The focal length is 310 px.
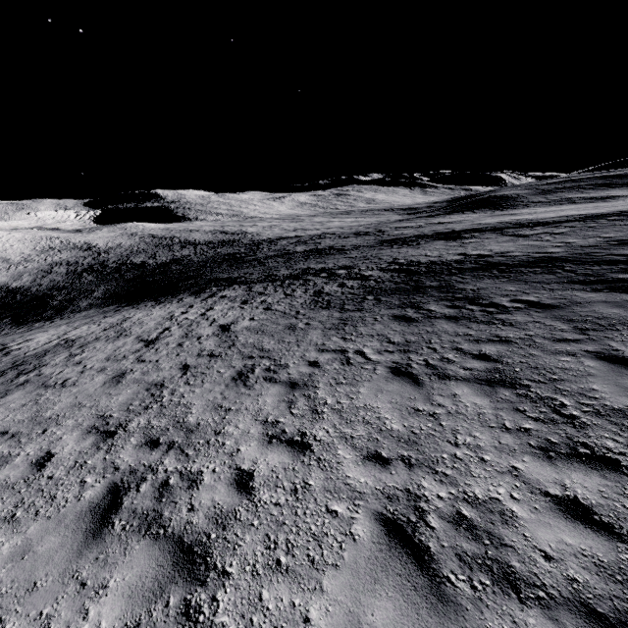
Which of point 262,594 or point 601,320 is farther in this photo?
point 601,320

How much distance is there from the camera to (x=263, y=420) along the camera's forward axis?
6156 millimetres

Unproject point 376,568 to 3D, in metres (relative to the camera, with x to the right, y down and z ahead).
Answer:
(0.64, 2.60, 3.21)

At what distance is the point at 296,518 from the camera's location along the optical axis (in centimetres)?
390

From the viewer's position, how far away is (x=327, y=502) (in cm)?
407

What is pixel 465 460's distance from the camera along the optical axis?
4438 mm

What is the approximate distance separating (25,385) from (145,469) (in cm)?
835

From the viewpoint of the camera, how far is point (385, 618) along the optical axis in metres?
2.79

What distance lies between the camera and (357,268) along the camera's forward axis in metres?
23.7

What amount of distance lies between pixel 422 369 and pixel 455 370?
70cm

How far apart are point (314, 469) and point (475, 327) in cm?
667

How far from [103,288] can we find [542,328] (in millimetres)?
63318

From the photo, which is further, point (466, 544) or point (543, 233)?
point (543, 233)

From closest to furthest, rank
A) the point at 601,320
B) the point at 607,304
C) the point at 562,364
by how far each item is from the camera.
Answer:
the point at 562,364 < the point at 601,320 < the point at 607,304

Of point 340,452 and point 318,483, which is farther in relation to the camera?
point 340,452

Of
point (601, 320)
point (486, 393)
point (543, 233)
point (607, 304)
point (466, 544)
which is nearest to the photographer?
point (466, 544)

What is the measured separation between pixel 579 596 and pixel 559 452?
1.96 meters

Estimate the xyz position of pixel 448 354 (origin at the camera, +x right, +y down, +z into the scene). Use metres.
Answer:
(3.33, 1.01, 7.75)

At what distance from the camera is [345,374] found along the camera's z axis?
7.60 metres

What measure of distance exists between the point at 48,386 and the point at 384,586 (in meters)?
11.2

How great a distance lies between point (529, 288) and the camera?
11.3 metres

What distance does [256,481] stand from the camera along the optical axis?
15.1 feet

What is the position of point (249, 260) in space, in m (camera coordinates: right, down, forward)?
(-9.79, -8.15, 47.84)
